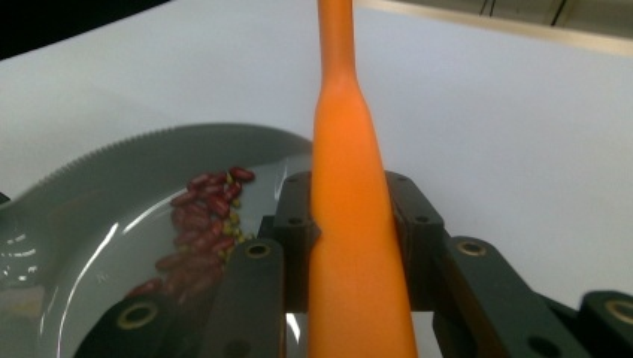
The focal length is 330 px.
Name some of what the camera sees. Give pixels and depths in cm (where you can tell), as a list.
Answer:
- orange handle (347,149)
- pan (148,149): 18.1 cm
- beans (209,217): 17.8 cm

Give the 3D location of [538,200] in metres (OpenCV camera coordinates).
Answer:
(0.122, 0.012, 0.176)

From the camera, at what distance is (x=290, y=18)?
0.38 meters

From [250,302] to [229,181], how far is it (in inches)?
5.84

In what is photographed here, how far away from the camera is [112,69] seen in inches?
12.23

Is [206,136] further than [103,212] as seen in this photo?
Yes

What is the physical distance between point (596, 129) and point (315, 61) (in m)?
0.22

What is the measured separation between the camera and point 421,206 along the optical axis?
0.08 meters

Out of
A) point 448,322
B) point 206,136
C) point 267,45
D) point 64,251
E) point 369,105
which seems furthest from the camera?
point 267,45

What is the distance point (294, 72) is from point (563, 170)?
0.701ft

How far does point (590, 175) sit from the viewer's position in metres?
0.19

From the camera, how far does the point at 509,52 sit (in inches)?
11.72

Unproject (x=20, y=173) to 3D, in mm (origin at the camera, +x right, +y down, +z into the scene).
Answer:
(-193, -3, 210)

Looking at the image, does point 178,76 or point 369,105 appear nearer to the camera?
point 369,105

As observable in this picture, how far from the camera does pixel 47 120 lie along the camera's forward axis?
0.831 feet

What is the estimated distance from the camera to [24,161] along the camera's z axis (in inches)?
8.61

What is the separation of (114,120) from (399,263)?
0.836 ft

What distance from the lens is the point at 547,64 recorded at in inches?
10.98
